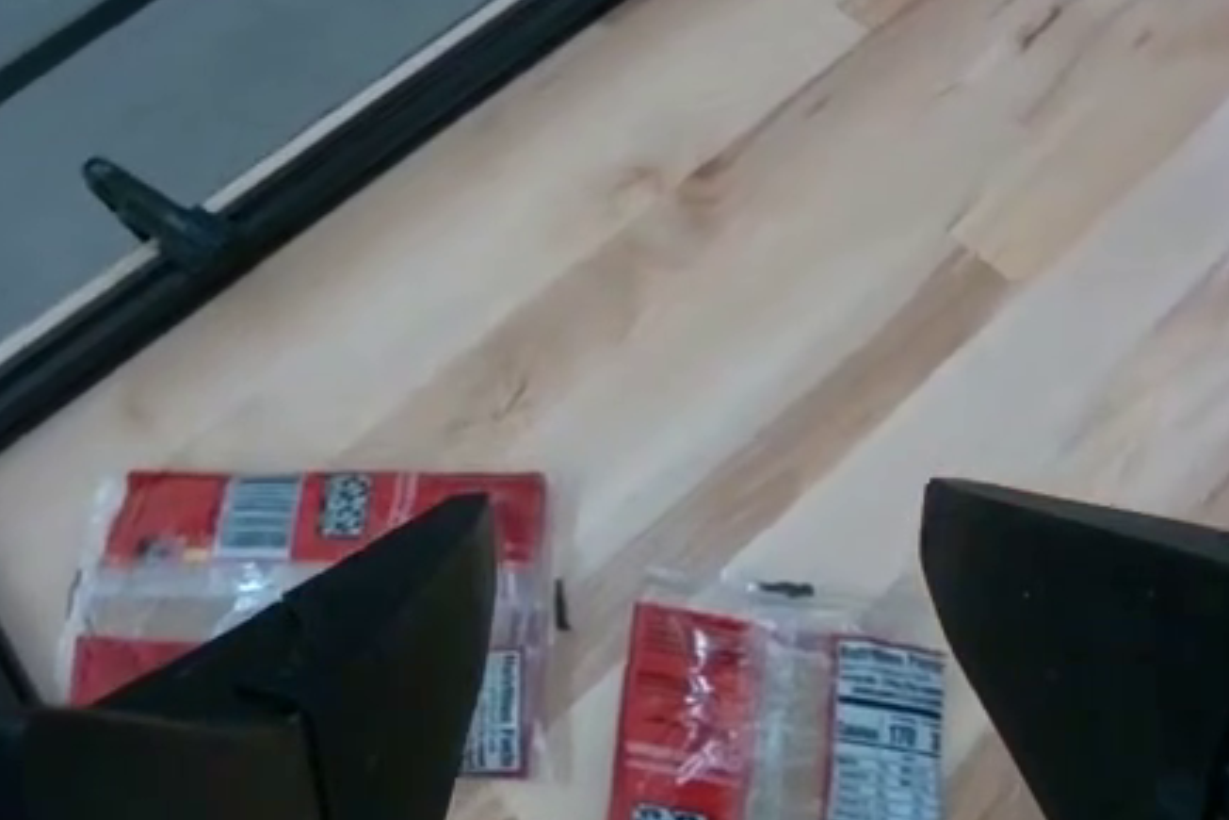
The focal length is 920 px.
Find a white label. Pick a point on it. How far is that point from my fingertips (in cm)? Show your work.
Where the fingertips would meet: pixel (705, 527), depth ≈ 11.0 cm
White label: pixel (885, 674), depth ≈ 28.8 cm
Ahead = object depth - fingertip depth = 28.8 - 11.0 = 17.8 cm
Right of the fingertips ≈ 7.4 cm
Down from the fingertips ≈ 7.8 cm
Straight-line distance = √(ahead² + right² + down²) = √(17.8² + 7.4² + 7.8²) = 20.8 cm
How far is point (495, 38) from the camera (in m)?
0.400
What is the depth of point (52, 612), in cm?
32.3
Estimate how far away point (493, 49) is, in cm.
39.8
